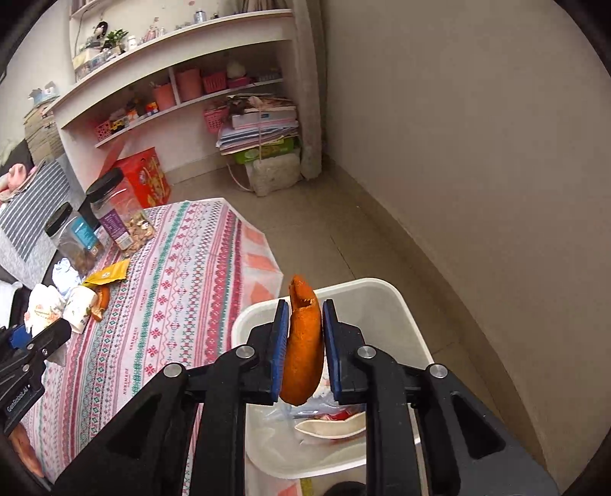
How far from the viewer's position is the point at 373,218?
780 mm

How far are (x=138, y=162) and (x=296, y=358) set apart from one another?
1120 millimetres

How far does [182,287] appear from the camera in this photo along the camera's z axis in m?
0.331

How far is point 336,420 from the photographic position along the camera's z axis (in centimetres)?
36.5

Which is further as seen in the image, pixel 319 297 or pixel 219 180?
pixel 219 180

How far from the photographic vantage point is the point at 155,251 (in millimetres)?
393

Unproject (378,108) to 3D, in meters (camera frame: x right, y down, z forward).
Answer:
(0.206, -0.398, 0.563)

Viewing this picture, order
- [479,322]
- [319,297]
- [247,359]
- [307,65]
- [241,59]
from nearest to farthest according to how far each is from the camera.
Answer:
1. [247,359]
2. [319,297]
3. [479,322]
4. [307,65]
5. [241,59]

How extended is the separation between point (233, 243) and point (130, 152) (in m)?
1.078

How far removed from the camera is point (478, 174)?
1.105ft

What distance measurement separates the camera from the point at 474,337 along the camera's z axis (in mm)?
414

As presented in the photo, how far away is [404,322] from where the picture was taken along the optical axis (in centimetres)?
27.1

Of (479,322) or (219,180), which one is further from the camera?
(219,180)

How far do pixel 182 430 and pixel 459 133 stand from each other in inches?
20.70

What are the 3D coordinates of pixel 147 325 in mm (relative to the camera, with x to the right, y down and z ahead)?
(-235, 115, 280)

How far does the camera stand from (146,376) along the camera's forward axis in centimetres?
22.6

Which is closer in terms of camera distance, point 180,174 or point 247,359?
point 247,359

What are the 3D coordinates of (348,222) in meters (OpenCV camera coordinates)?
(0.148, -0.088, 0.805)

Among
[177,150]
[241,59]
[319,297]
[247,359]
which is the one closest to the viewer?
[247,359]

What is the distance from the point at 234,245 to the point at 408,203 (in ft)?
1.475

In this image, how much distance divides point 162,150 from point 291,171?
762 mm

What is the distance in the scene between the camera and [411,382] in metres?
0.065

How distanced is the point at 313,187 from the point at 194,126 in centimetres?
73.9
